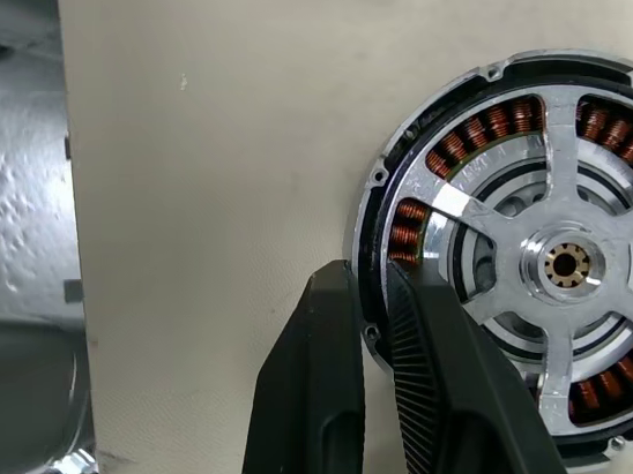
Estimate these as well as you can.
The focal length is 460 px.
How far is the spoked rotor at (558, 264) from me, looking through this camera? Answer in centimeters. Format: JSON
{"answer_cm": 10.6}
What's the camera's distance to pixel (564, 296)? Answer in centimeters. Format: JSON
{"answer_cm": 10.6}
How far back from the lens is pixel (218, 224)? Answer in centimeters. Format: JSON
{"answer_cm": 13.2}
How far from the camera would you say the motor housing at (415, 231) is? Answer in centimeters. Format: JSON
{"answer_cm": 11.4}
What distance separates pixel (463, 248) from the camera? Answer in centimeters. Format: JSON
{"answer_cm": 11.4}
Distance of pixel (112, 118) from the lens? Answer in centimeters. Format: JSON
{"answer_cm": 13.0}
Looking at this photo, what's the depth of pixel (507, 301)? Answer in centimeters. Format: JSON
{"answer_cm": 10.9}
